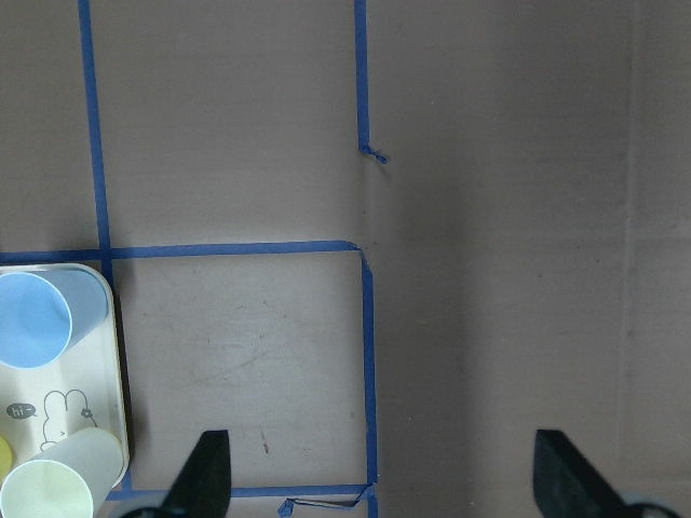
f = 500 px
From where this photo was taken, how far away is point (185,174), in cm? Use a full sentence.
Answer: Looking through the camera, point (185,174) is about 45.0 cm away.
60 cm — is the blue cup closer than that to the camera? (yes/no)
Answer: yes
